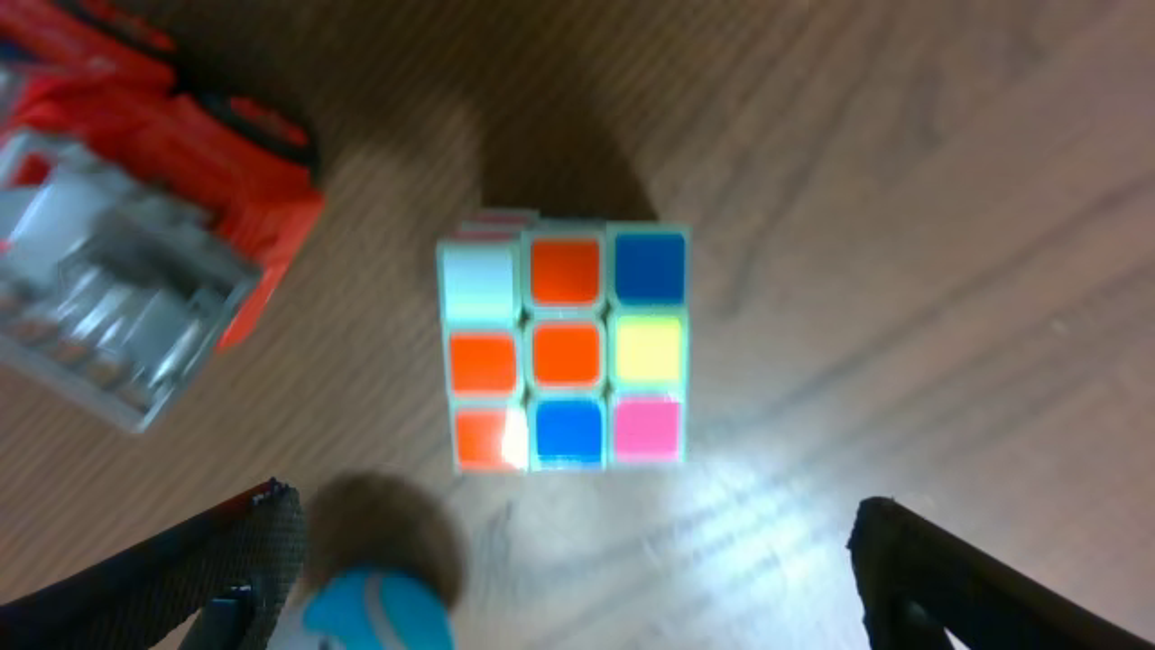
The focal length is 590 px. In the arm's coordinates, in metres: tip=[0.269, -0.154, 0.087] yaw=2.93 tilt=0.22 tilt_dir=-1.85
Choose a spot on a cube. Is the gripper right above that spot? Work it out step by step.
Cube: pixel (563, 349)
Where the gripper would land: (569, 435)
Gap right in the image ≈ -0.001 m
Gap up in the image ≈ 0.021 m
Image right, in the arm's axes = (cos(yaw), sin(yaw)) = (cos(2.93), sin(2.93)) = (-0.978, 0.210)
Image up, in the arm's axes = (-sin(yaw), cos(yaw)) = (-0.210, -0.978)
Move = gap right × image right + gap up × image up = -0.001 × (-0.978, 0.210) + 0.021 × (-0.210, -0.978) = (-0.003, -0.021) m
Target = tip + move = (0.269, -0.154) + (-0.003, -0.021) = (0.266, -0.175) m
Distance to move = √((-0.003)² + (-0.021)²) = 0.021 m
Lined up (within 0.02 m)? 0.021 ≥ 0.02, so no
